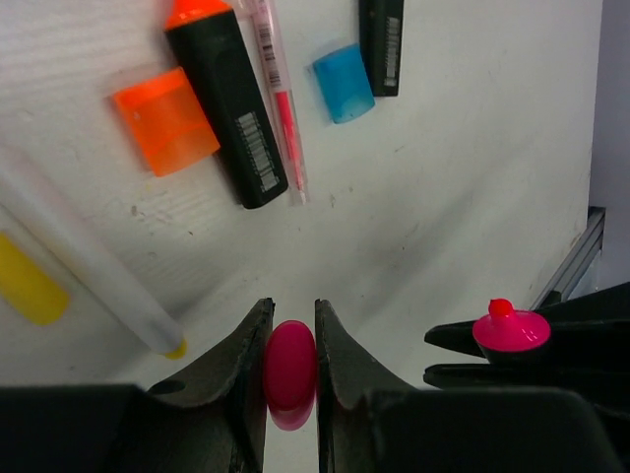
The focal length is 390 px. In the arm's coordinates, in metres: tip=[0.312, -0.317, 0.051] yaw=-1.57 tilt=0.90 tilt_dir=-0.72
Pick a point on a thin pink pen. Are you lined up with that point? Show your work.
Thin pink pen: at (266, 20)
Where the gripper would land, going straight down: (244, 276)
Offset right in the picture: about 0.007 m
Offset up in the picture: about 0.109 m
Picture right, in the arm's axes = (cos(yaw), sin(yaw)) = (cos(-1.57), sin(-1.57)) = (0.001, -1.000)
Picture up, in the arm's axes = (-sin(yaw), cos(yaw)) = (1.000, 0.001)
Move = offset right * picture right + offset up * picture up = 0.007 * (0.001, -1.000) + 0.109 * (1.000, 0.001) = (0.109, -0.007) m
Goal = tip + move = (0.312, -0.317) + (0.109, -0.007) = (0.421, -0.324) m
Length of the move = sqrt(0.109^2 + (-0.007)^2) = 0.109 m
Lined up (within 0.02 m)? 0.109 >= 0.02, so no
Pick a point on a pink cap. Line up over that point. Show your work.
Pink cap: at (289, 373)
Where the gripper would land, going straight down: (244, 276)
Offset right in the picture: about -0.030 m (measured in the arm's xy plane; from this camera angle, the point appears right of the landing spot)
Offset up in the picture: about -0.003 m
Picture right, in the arm's axes = (cos(yaw), sin(yaw)) = (cos(-1.57), sin(-1.57)) = (0.001, -1.000)
Picture up, in the arm's axes = (-sin(yaw), cos(yaw)) = (1.000, 0.001)
Move = offset right * picture right + offset up * picture up = -0.030 * (0.001, -1.000) + (-0.003) * (1.000, 0.001) = (-0.003, 0.030) m
Goal = tip + move = (0.312, -0.317) + (-0.003, 0.030) = (0.309, -0.287) m
Length of the move = sqrt((-0.003)^2 + 0.030^2) = 0.030 m
Lined up already (within 0.02 m)? 0.030 >= 0.02, so no
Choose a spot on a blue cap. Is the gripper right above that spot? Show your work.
Blue cap: at (340, 71)
Where the gripper would land, going straight down: (244, 276)
Offset right in the picture: about 0.045 m
Offset up in the picture: about 0.094 m
Picture right, in the arm's axes = (cos(yaw), sin(yaw)) = (cos(-1.57), sin(-1.57)) = (0.001, -1.000)
Picture up, in the arm's axes = (-sin(yaw), cos(yaw)) = (1.000, 0.001)
Move = offset right * picture right + offset up * picture up = 0.045 * (0.001, -1.000) + 0.094 * (1.000, 0.001) = (0.094, -0.045) m
Goal = tip + move = (0.312, -0.317) + (0.094, -0.045) = (0.406, -0.362) m
Length of the move = sqrt(0.094^2 + (-0.045)^2) = 0.104 m
Lined up (within 0.02 m)? 0.104 >= 0.02, so no
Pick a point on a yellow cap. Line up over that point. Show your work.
Yellow cap: at (27, 288)
Where the gripper would land, going straight down: (244, 276)
Offset right in the picture: about -0.082 m
Offset up in the picture: about 0.015 m (measured in the arm's xy plane; from this camera angle, the point appears below the landing spot)
Picture right, in the arm's axes = (cos(yaw), sin(yaw)) = (cos(-1.57), sin(-1.57)) = (0.001, -1.000)
Picture up, in the arm's axes = (-sin(yaw), cos(yaw)) = (1.000, 0.001)
Move = offset right * picture right + offset up * picture up = -0.082 * (0.001, -1.000) + 0.015 * (1.000, 0.001) = (0.015, 0.082) m
Goal = tip + move = (0.312, -0.317) + (0.015, 0.082) = (0.327, -0.235) m
Length of the move = sqrt(0.015^2 + 0.082^2) = 0.083 m
Lined up already (within 0.02 m)? 0.083 >= 0.02, so no
